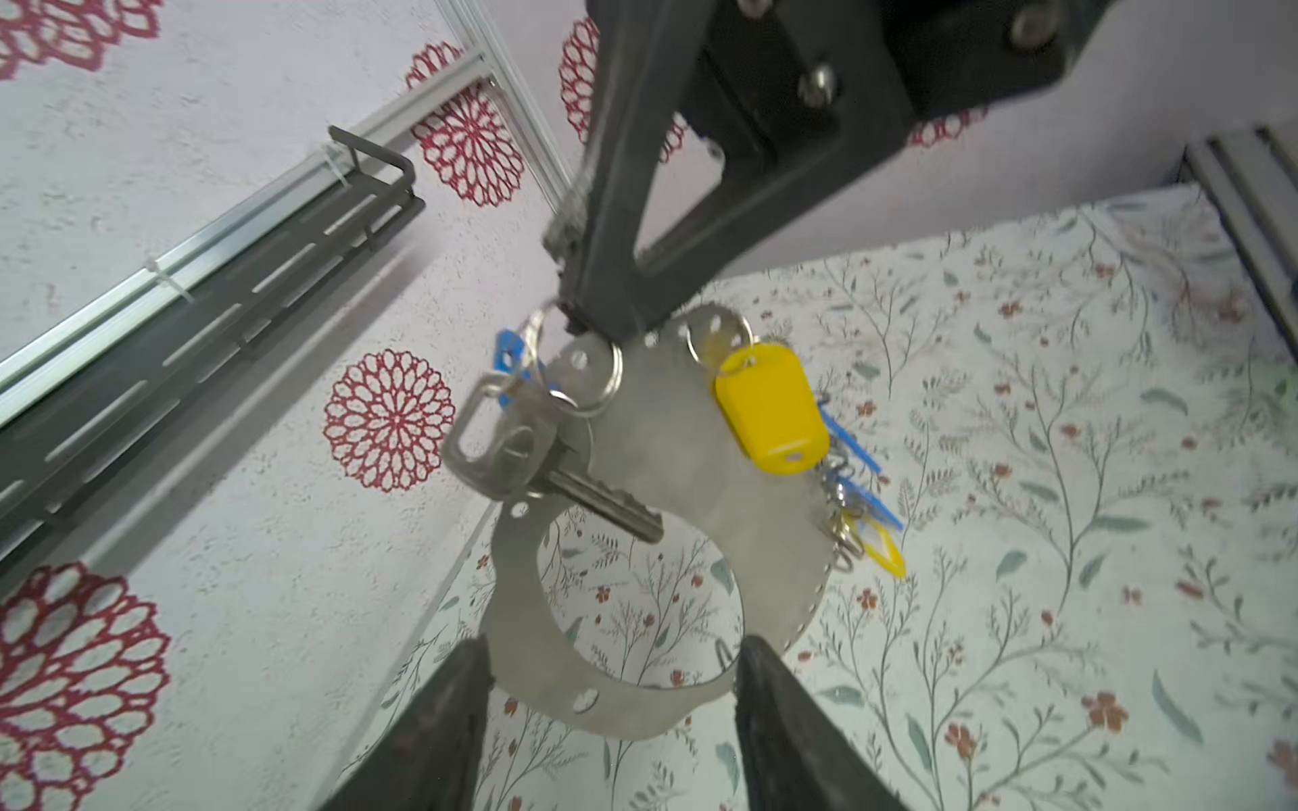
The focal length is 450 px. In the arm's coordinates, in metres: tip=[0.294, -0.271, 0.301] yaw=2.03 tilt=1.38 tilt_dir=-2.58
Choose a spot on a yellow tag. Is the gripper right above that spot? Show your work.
Yellow tag: at (769, 407)
Spot straight below the gripper: below the picture
Error right in the picture ≈ 0.049 m
Error up in the picture ≈ 0.044 m
Picture right, in the arm's axes = (cos(yaw), sin(yaw)) = (cos(2.03), sin(2.03)) = (-0.443, 0.896)
Picture up, in the arm's axes = (-sin(yaw), cos(yaw)) = (-0.896, -0.443)
Move = error right × picture right + error up × picture up = 0.049 × (-0.443, 0.896) + 0.044 × (-0.896, -0.443) = (-0.061, 0.024) m
Target = tip + move = (0.294, -0.271) + (-0.061, 0.024) = (0.233, -0.247) m
Length of the move = √((-0.061)² + 0.024²) = 0.066 m
Lined up (within 0.02 m)? 0.066 ≥ 0.02, so no
